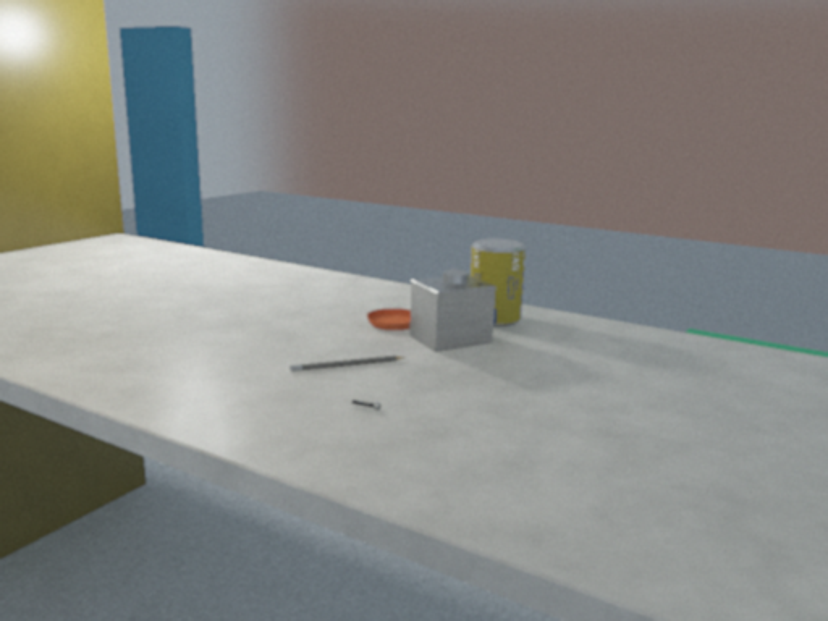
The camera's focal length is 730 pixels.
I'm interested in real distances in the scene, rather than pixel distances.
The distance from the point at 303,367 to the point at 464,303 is 0.215 metres.
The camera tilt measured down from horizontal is 16°.
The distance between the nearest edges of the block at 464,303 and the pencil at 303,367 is 0.046 metres.
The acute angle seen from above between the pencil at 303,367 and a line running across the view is 19°.
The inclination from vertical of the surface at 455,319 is 0°.
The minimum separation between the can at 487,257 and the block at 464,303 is 0.027 metres.
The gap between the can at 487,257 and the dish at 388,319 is 0.071 metres.
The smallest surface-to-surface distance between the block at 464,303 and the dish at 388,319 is 0.020 metres.
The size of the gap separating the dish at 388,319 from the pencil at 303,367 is 0.106 metres.
